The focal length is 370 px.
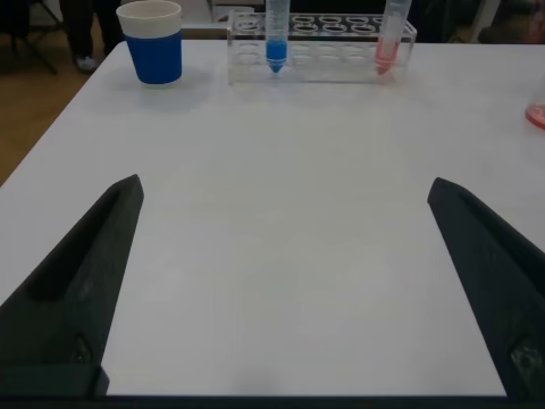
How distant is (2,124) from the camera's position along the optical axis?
169.5cm

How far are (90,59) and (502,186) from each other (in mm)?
2330

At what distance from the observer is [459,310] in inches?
10.07

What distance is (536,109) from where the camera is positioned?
0.431m

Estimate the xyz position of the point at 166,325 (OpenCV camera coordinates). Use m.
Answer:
(-0.070, 0.079, 0.237)

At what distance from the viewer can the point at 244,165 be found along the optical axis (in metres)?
0.366

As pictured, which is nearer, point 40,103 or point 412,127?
point 412,127

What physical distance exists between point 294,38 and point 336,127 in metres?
0.156

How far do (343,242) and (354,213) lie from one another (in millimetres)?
37

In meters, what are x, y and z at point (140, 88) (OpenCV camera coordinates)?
(-0.176, -0.155, 0.477)

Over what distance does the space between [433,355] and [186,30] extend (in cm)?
204.4

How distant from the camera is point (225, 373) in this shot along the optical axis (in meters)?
0.217

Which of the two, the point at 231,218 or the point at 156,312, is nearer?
the point at 156,312

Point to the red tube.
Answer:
(390, 40)

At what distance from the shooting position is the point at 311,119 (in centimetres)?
43.4

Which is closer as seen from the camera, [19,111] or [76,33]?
[19,111]

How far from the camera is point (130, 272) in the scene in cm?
26.6

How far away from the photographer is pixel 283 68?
49.5 centimetres

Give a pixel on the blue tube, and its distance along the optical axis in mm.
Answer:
(276, 34), 457 mm
